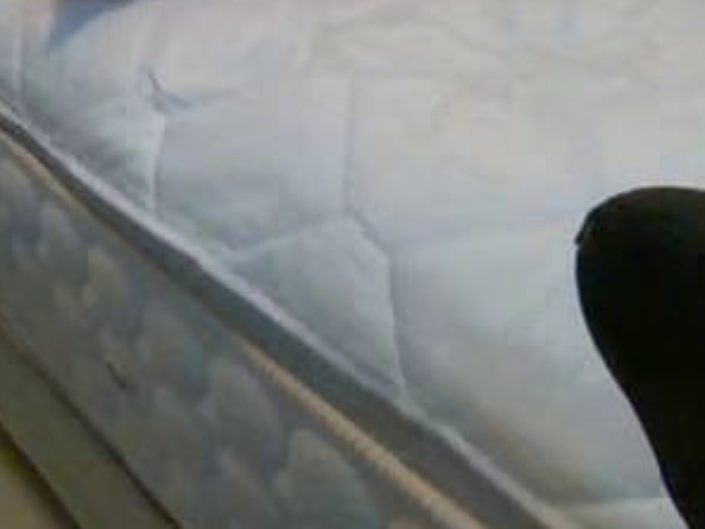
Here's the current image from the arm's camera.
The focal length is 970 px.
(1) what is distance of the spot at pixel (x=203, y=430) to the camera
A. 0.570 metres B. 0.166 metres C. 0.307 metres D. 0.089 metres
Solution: A
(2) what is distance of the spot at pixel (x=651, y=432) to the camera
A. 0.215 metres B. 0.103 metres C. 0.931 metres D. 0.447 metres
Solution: B
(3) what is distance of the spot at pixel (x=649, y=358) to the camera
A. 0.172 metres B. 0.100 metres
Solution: B
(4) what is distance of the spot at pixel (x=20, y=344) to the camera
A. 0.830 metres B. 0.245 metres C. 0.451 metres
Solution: A
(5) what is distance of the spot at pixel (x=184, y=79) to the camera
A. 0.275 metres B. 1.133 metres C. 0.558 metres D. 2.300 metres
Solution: C
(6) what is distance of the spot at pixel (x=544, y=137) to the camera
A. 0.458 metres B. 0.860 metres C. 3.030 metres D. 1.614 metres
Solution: A
